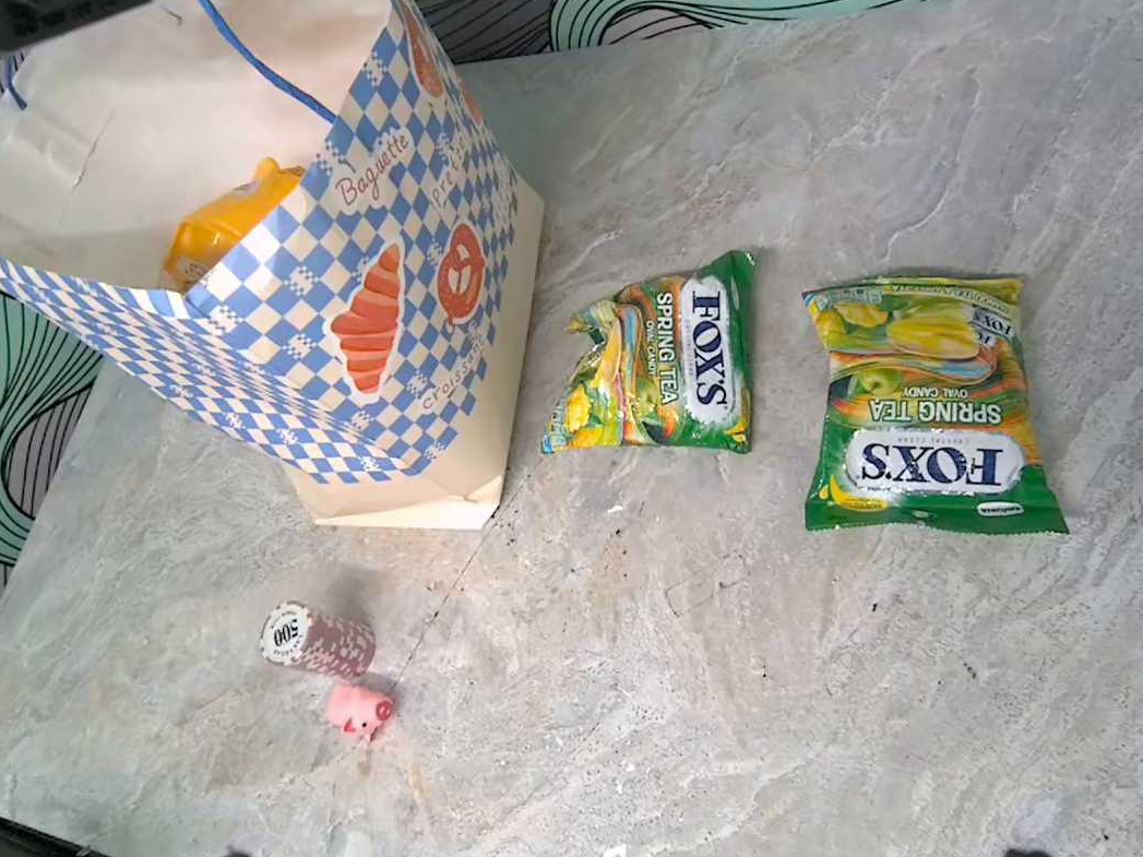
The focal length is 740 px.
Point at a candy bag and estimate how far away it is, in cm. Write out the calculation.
Position in the image: (927, 426)
Opposite edges: (934, 277), (936, 526)
Apparent size = sqrt((936 - 934)^2 + (526 - 277)^2) = 249 px
Physical size: about 14.9 cm
Depth = focal length * physical size / apparent size = 740 * 14.9 / 249 = 44.3 cm
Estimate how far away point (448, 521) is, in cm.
54.4
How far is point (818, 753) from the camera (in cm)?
42.1
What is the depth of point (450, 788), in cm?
48.0
